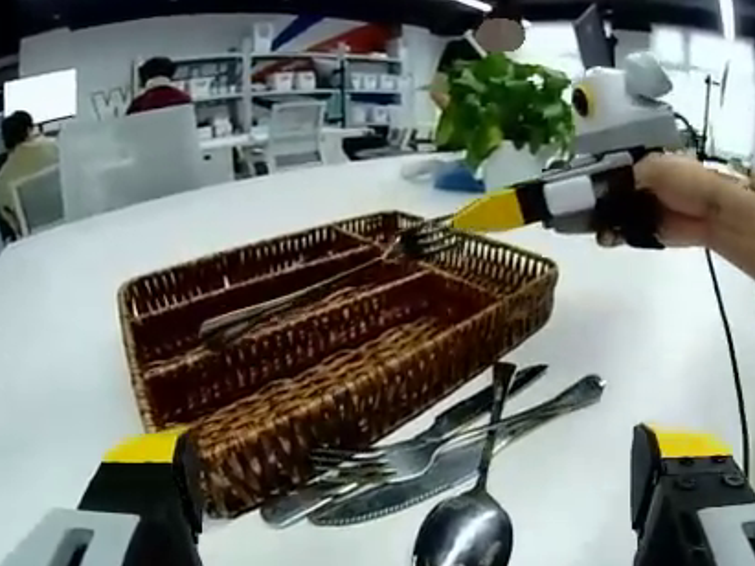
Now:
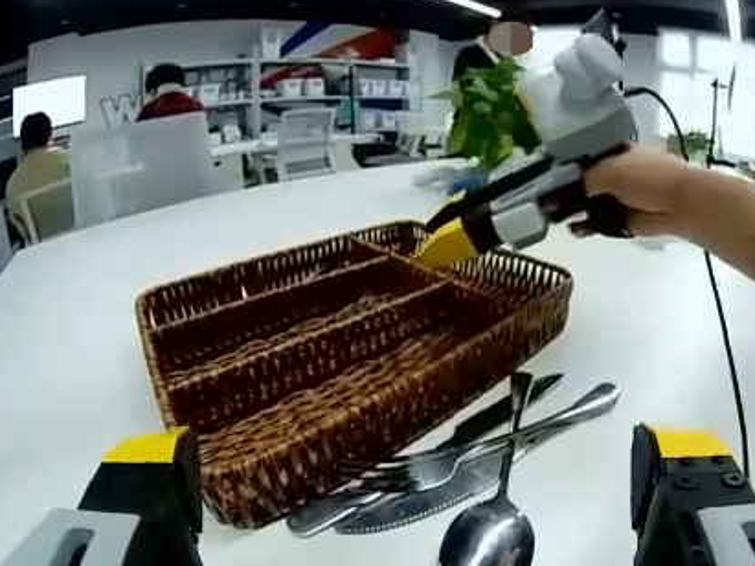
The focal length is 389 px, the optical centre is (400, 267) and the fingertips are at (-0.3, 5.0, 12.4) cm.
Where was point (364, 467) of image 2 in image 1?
[341, 457]
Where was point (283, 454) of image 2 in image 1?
[254, 442]
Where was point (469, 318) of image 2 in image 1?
[452, 308]
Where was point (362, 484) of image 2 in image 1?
[339, 474]
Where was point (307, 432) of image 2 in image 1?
[279, 420]
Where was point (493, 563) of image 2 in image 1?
[472, 557]
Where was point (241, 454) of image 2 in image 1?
[217, 443]
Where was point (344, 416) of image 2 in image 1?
[317, 404]
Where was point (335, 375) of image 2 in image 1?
[313, 364]
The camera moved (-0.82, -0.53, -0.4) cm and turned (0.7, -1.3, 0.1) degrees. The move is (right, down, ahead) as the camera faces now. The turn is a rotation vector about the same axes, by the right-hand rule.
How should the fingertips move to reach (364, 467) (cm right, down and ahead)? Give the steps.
Match in image 1: (341, 457)
Lens distortion: too large to triangulate
Estimated depth ≈ 20.2 cm
Right of the camera ≈ -2.1 cm
Down from the camera ≈ 11.4 cm
From the fingertips = (right, down, depth) - fingertips = (-2.1, 11.4, 20.2) - (-0.3, 5.0, 12.4) = (-1.8, 6.4, 7.8) cm
Between the fingers? no
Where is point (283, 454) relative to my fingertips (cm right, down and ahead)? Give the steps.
Match in image 1: (254, 442)
Lens distortion: too large to triangulate
Estimated depth ≈ 16.3 cm
Right of the camera ≈ -5.5 cm
Down from the camera ≈ 8.8 cm
From the fingertips = (right, down, depth) - fingertips = (-5.5, 8.8, 16.3) - (-0.3, 5.0, 12.4) = (-5.2, 3.8, 3.9) cm
Between the fingers? no
